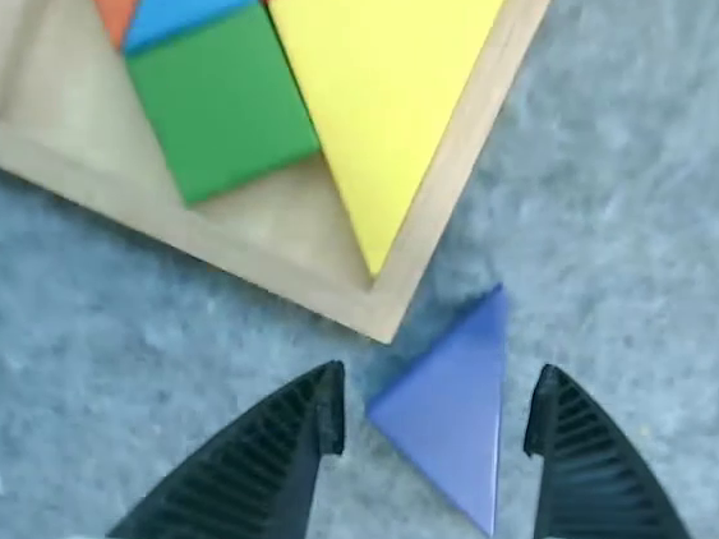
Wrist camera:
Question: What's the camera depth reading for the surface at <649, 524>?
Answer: About 79 millimeters

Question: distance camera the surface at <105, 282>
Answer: About 154 millimeters

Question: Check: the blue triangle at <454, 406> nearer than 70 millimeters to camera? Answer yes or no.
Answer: No

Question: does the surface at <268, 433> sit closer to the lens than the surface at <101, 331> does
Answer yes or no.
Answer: Yes

